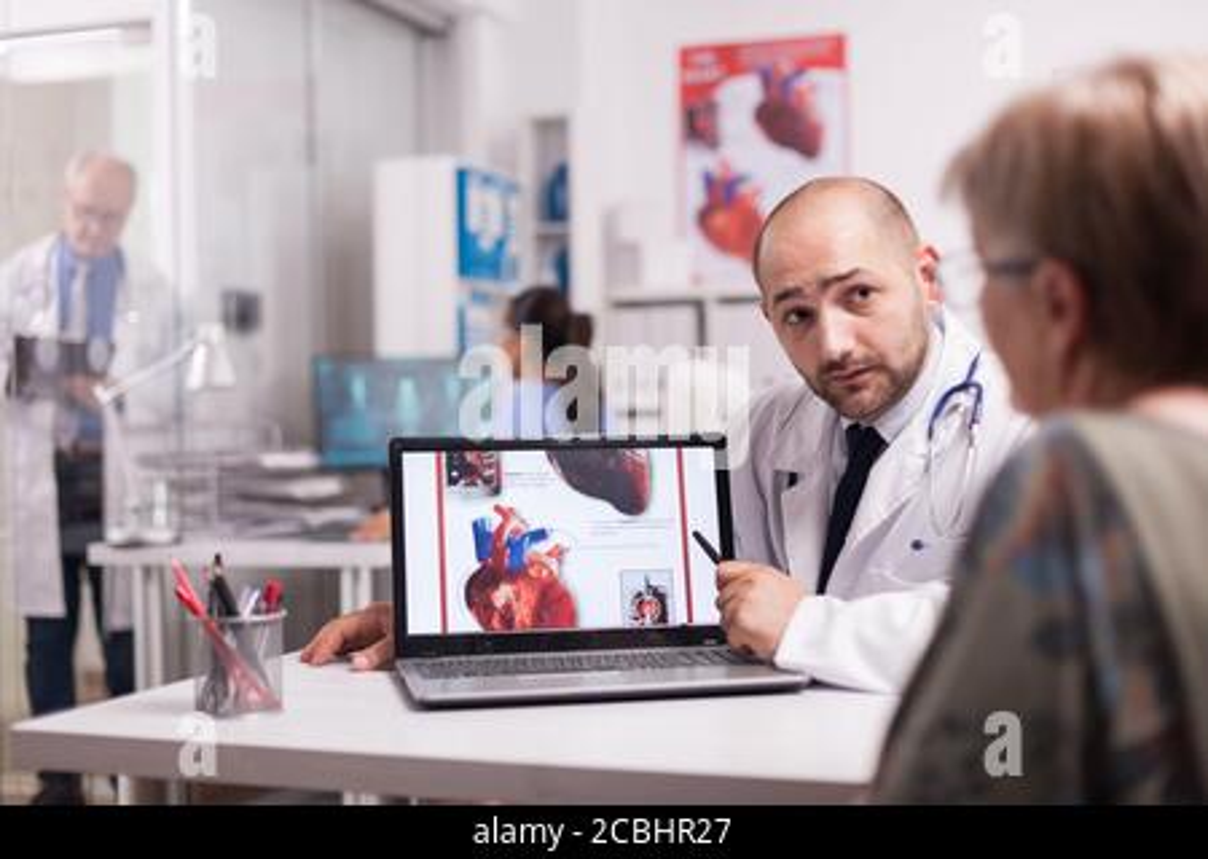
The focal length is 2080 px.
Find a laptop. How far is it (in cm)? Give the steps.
Location: (562, 573)
Edge pixels: (395, 551), (803, 680)
Span in pixels = sqrt((803 - 395)^2 + (680 - 551)^2) = 428 px
True span ≈ 45.7 cm
Distance = focal length * true span / span in pixels = 2080 * 45.7 / 428 = 222.1 cm
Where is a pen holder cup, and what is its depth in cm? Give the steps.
Location: (237, 664)
Edge pixels: (221, 715), (253, 616)
Span in pixels = sqrt((253 - 221)^2 + (715 - 616)^2) = 104 px
True span ≈ 10.1 cm
Distance = focal length * true span / span in pixels = 2080 * 10.1 / 104 = 202.0 cm
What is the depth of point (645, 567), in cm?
224.0
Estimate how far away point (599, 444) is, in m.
2.263
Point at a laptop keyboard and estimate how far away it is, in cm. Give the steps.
Location: (578, 661)
Edge pixels: (417, 669), (747, 659)
Span in pixels = sqrt((747 - 417)^2 + (669 - 659)^2) = 330 px
True span ≈ 34.5 cm
Distance = focal length * true span / span in pixels = 2080 * 34.5 / 330 = 217.5 cm
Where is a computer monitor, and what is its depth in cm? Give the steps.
Location: (382, 406)
Edge pixels: (318, 422), (473, 382)
Span in pixels = sqrt((473 - 318)^2 + (422 - 382)^2) = 160 px
True span ≈ 35.8 cm
Distance = focal length * true span / span in pixels = 2080 * 35.8 / 160 = 465.4 cm
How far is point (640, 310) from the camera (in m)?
5.591
